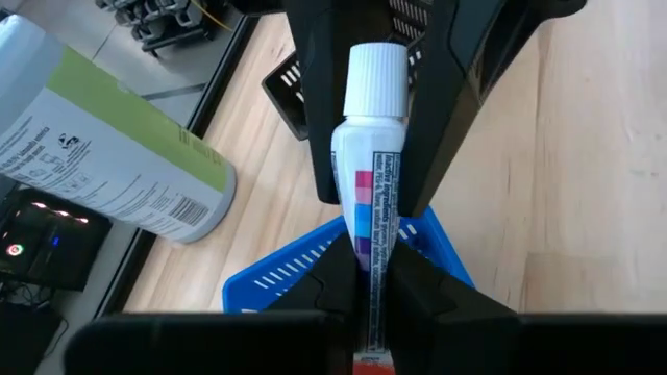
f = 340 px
- To reach the white cap located at (376, 93), does the blue tray located at (255, 286) need to go left or right, judging by the image?
a: left
b: right
- b
- Which side of the image would the blue tray located at (255, 286) move toward on its way to the small white toothpaste tube, the left or the right?
a: right
b: left
- a
- To be placed on the blue tray located at (255, 286), does the white cap located at (376, 93) have to go down or up in the frame?
a: up
b: down
- b
- With respect to the image's vertical axis, is the blue tray located at (255, 286) displaced down or up from the black basket located at (281, 83)?
a: down
b: up
- a
- compared to the black basket located at (281, 83), is the small white toothpaste tube farther from or closer to the camera?
a: closer
b: farther
- a
